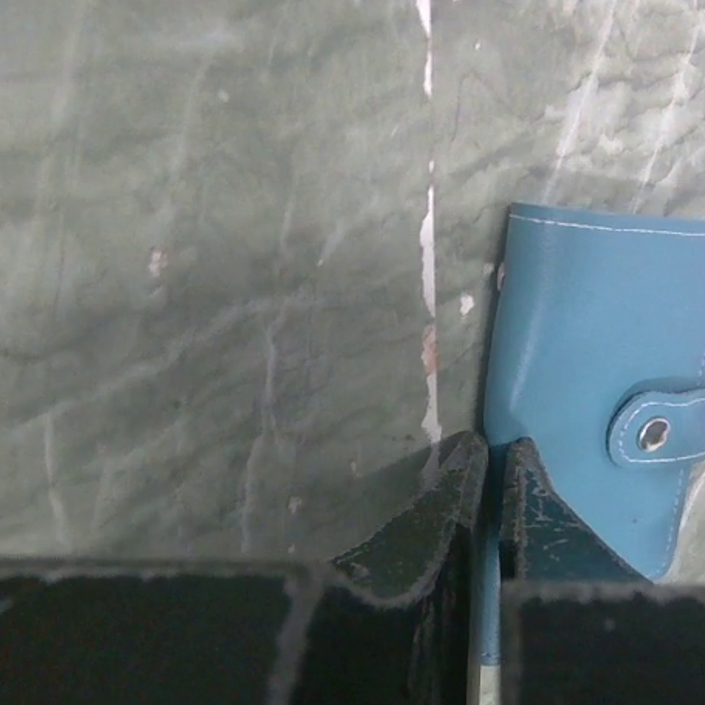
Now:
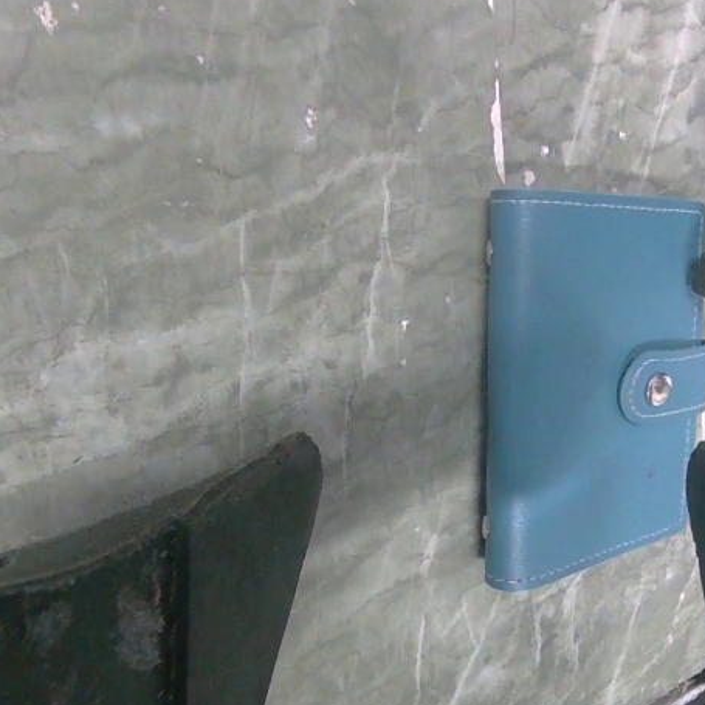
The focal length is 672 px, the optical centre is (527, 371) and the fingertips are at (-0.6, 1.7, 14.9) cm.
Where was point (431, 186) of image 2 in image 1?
[334, 333]
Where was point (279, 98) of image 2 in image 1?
[105, 241]
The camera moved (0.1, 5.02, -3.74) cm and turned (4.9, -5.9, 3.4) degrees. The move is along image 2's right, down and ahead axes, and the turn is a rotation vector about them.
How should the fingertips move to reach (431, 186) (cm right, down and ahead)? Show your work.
Match in image 1: (334, 333)
Lens distortion: small
Without the rotation = (334, 333) rotated by (-4.9, 5.9, -3.4) degrees = (407, 400)
Disparity in y = 400 - 186 = 214 px
Pixels from centre = 400 - 371 = 29 px
Depth = (focal length * move down - pixels from centre * move ahead) / disparity = (672 * 5.02 - 29 * (-3.74)) / 214 = (3373.44 - (-108.46)) / 214 = 3481.9 / 214 = 16.3 cm
Right of the camera = (x - centre x) * depth / focal length = (431 - 527) * 16.3 / 672 = -2.3 cm
Down from the camera = (y - centre y) * depth / focal length = (186 - 371) * 16.3 / 672 = -4.5 cm
Offset = (right, down, depth) - fingertips = (-2.3, -4.5, 16.3) - (-0.6, 1.7, 14.9) = (-1.7, -6.2, 1.4) cm
Is that point where the fingertips would close? no
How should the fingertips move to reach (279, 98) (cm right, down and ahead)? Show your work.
Match in image 1: (105, 241)
Lens distortion: small
Without the rotation = (105, 241) rotated by (-4.9, 5.9, -3.4) degrees = (195, 327)
Disparity in y = 327 - 98 = 229 px
Pixels from centre = 327 - 371 = -44 px
Depth = (focal length * move down - pixels from centre * move ahead) / disparity = (672 * 5.02 - (-44) * (-3.74)) / 229 = (3373.44 - 164.56) / 229 = 3208.88 / 229 = 14.0 cm
Right of the camera = (x - centre x) * depth / focal length = (279 - 527) * 14.0 / 672 = -5.2 cm
Down from the camera = (y - centre y) * depth / focal length = (98 - 371) * 14.0 / 672 = -5.7 cm
Offset = (right, down, depth) - fingertips = (-5.2, -5.7, 14.0) - (-0.6, 1.7, 14.9) = (-4.6, -7.4, -0.9) cm
Is that point where the fingertips would close? no
